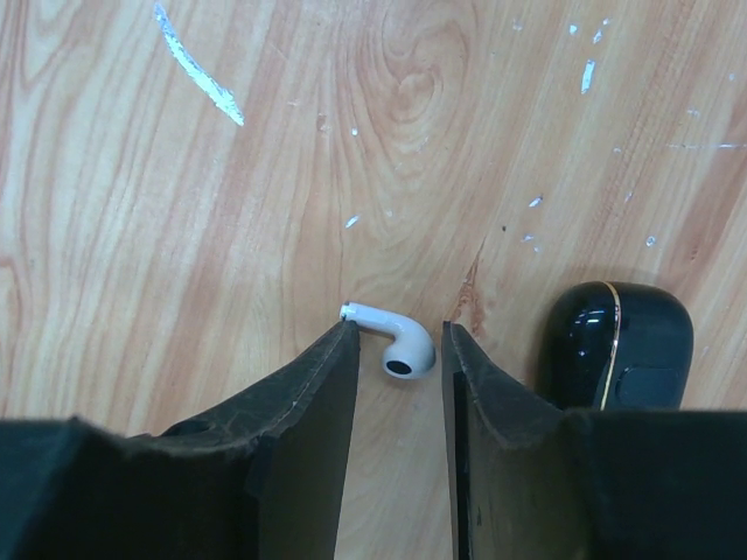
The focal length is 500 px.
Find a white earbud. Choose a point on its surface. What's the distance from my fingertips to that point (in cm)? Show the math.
Where the fingertips would meet: at (396, 338), depth ~ 14.9 cm
White earbud: at (409, 355), depth ~ 15.3 cm
Ahead = object depth - fingertip depth = 15.3 - 14.9 = 0.4 cm
Right of the fingertips ~ 0.4 cm
Down from the fingertips ~ 0.6 cm
Straight-line distance = sqrt(ahead**2 + right**2 + down**2) = sqrt(0.4**2 + 0.4**2 + 0.6**2) = 0.8 cm
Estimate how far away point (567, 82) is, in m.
0.14
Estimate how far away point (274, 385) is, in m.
0.10
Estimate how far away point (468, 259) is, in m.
0.15
